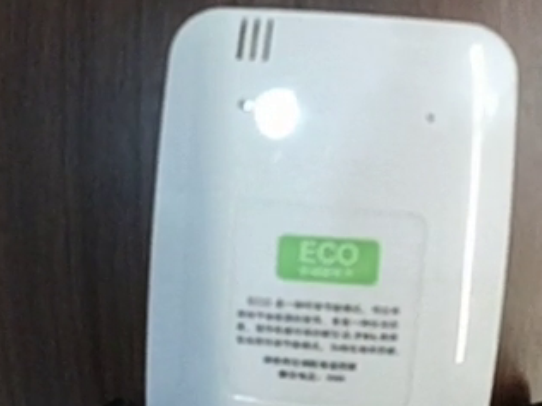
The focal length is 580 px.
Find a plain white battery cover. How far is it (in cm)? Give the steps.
Position in the image: (331, 240)
Opposite edges: (152, 264), (502, 287)
Size in pixels = sqrt((502 - 152)^2 + (287 - 264)^2) = 351 px
Physical size ≈ 5.3 cm
Distance from the camera = focal length * physical size / size in pixels = 580 * 5.3 / 351 = 8.8 cm
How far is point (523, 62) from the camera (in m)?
0.101
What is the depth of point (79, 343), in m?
0.101
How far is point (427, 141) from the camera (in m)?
0.083
